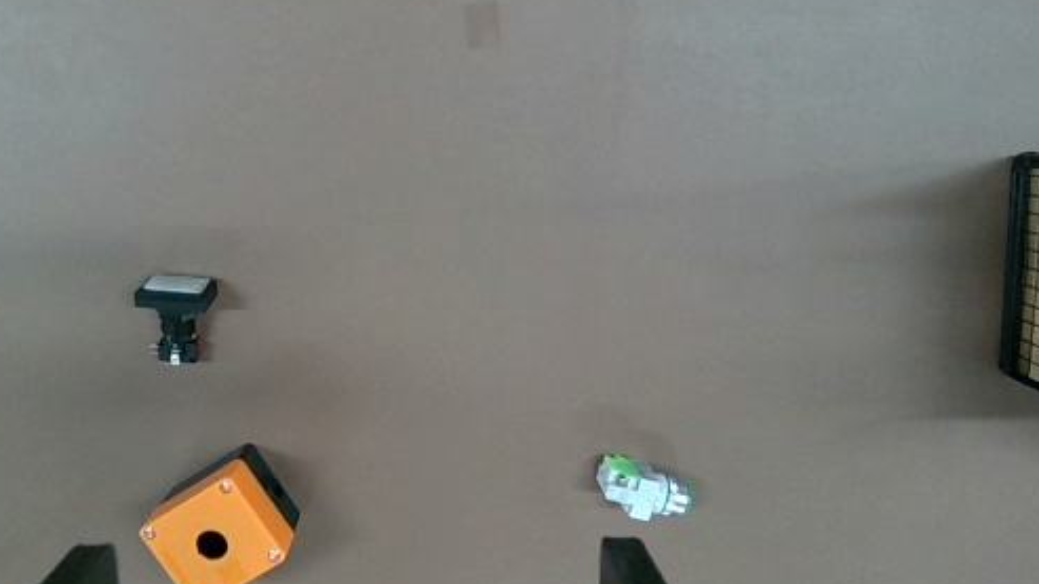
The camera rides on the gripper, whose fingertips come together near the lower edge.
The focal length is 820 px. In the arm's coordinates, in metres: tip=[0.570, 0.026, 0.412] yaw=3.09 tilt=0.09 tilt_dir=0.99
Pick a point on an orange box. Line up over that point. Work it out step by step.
Orange box: at (224, 528)
Spot straight below the gripper: (428, 241)
Error right in the image ≈ -0.139 m
Error up in the image ≈ -0.185 m
Image right, in the arm's axes = (cos(yaw), sin(yaw)) = (cos(3.09), sin(3.09)) = (-0.999, 0.052)
Image up, in the arm's axes = (-sin(yaw), cos(yaw)) = (-0.052, -0.999)
Move = error right * image right + error up * image up = -0.139 * (-0.999, 0.052) + (-0.185) * (-0.052, -0.999) = (0.148, 0.178) m
Target = tip + move = (0.570, 0.026) + (0.148, 0.178) = (0.718, 0.204) m
Distance to move = sqrt(0.148^2 + 0.178^2) = 0.231 m
Lined up already (within 0.02 m)? 0.231 >= 0.02, so no
